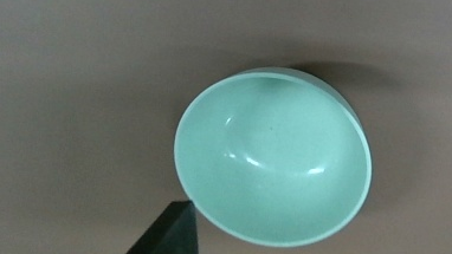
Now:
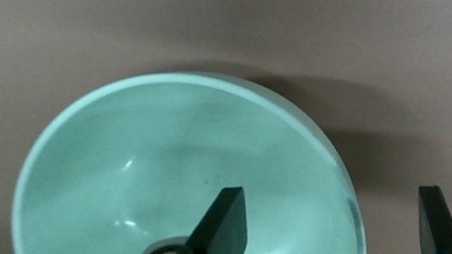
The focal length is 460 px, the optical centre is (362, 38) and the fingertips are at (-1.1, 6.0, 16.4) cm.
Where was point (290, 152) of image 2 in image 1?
[322, 108]
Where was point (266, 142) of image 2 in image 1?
[307, 103]
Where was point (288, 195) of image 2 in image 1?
[323, 134]
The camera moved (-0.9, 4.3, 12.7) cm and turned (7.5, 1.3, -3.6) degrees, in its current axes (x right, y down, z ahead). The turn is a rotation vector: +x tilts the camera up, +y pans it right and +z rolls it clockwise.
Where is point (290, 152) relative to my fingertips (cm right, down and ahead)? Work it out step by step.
Match in image 1: (322, 108)
Lens distortion: small, but the point shifts too little to triangulate reliably
Depth by eye ≈ 20.7 cm
Right of the camera = (x - centre x) · depth / focal length = (290 - 362) · 20.7 / 460 = -3.2 cm
Down from the camera = (y - centre y) · depth / focal length = (152 - 38) · 20.7 / 460 = 5.1 cm
Offset = (right, down, depth) - fingertips = (-3.2, 5.1, 20.7) - (-1.1, 6.0, 16.4) = (-2.1, -0.9, 4.3) cm
Would closing now pinch that exact spot? no
